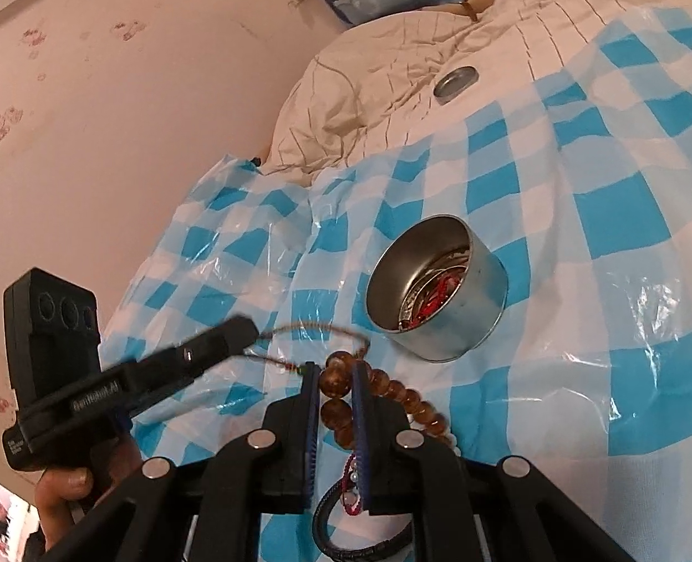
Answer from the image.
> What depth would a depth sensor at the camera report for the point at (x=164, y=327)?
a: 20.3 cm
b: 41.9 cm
b
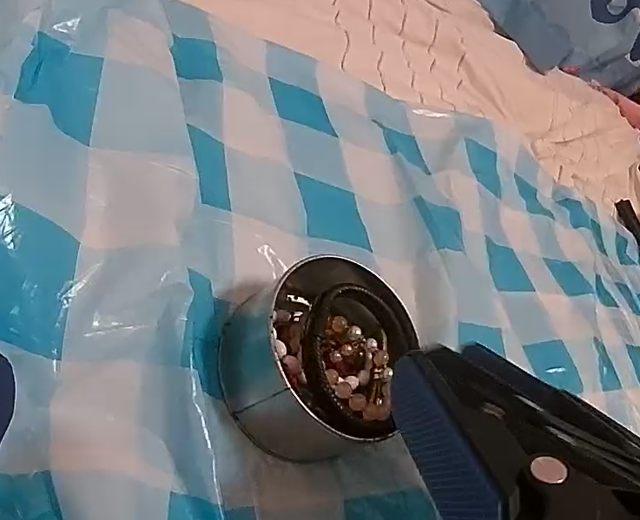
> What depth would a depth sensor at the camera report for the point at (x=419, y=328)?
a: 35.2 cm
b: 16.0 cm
a
